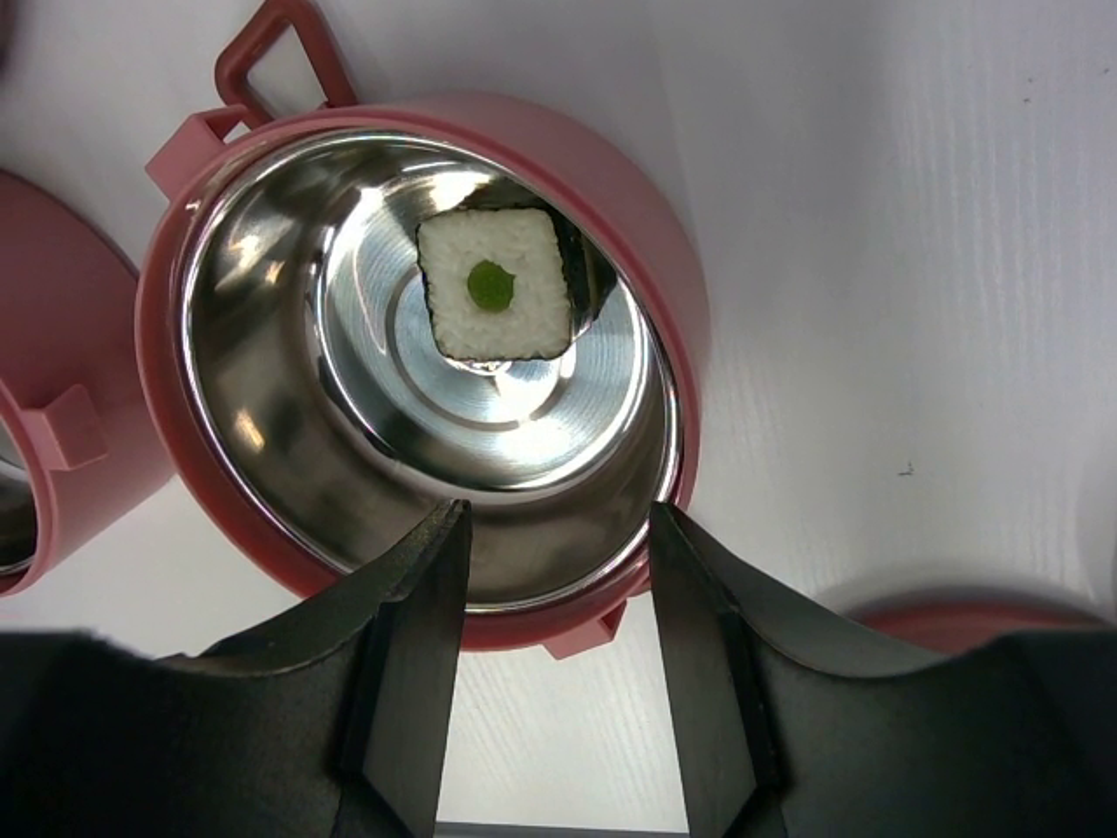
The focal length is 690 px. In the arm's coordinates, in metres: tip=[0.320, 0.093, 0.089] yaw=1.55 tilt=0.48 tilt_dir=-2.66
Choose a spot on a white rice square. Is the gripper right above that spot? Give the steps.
White rice square: pixel (517, 240)
Where the gripper would land: (618, 385)
Offset right in the image ≈ -0.023 m
Offset up in the image ≈ 0.049 m
Image right, in the arm's axes = (cos(yaw), sin(yaw)) = (cos(1.55), sin(1.55)) = (0.021, 1.000)
Image up, in the arm's axes = (-sin(yaw), cos(yaw)) = (-1.000, 0.021)
Move = offset right × image right + offset up × image up = -0.023 × (0.021, 1.000) + 0.049 × (-1.000, 0.021) = (-0.049, -0.022) m
Goal = tip + move = (0.320, 0.093) + (-0.049, -0.022) = (0.271, 0.071) m
Distance to move = √((-0.049)² + (-0.022)²) = 0.054 m
Lined up (within 0.02 m)? 0.054 ≥ 0.02, so no
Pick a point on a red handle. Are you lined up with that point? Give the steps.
Red handle: pixel (311, 42)
Where the gripper would land: (618, 385)
Offset right in the image ≈ -0.087 m
Offset up in the image ≈ 0.096 m
Image right, in the arm's axes = (cos(yaw), sin(yaw)) = (cos(1.55), sin(1.55)) = (0.021, 1.000)
Image up, in the arm's axes = (-sin(yaw), cos(yaw)) = (-1.000, 0.021)
Move = offset right × image right + offset up × image up = -0.087 × (0.021, 1.000) + 0.096 × (-1.000, 0.021) = (-0.098, -0.085) m
Goal = tip + move = (0.320, 0.093) + (-0.098, -0.085) = (0.222, 0.008) m
Distance to move = √((-0.098)² + (-0.085)²) = 0.130 m
Lined up (within 0.02 m)? 0.130 ≥ 0.02, so no
